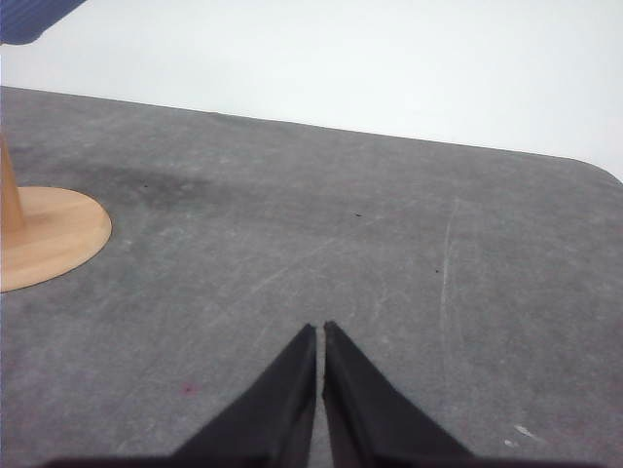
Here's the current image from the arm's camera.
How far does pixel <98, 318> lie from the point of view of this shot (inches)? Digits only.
11.6
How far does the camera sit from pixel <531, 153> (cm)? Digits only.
70.3
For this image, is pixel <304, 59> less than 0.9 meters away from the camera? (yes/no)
yes
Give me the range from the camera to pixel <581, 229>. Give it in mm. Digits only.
486
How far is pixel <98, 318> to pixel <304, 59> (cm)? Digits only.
50.1
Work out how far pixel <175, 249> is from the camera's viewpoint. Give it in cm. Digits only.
37.2
